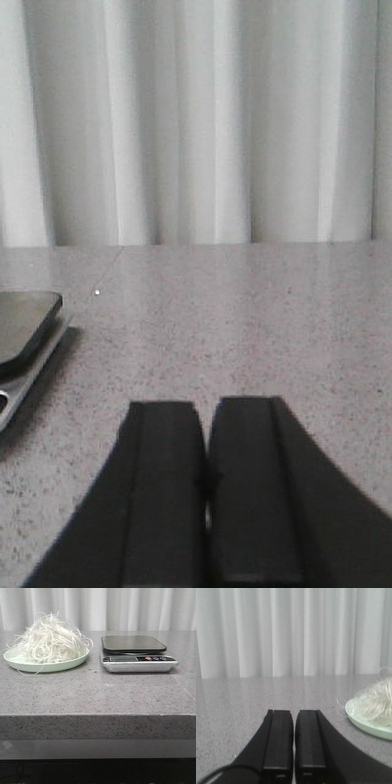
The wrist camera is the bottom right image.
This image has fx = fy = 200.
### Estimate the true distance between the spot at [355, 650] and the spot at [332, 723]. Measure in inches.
19.5 in

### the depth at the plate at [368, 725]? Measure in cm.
34.9 cm

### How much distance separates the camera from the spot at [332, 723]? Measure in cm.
40.2 cm

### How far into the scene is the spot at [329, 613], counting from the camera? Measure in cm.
75.4 cm

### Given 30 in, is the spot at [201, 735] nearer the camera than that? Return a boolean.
True

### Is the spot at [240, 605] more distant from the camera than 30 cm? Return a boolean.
True

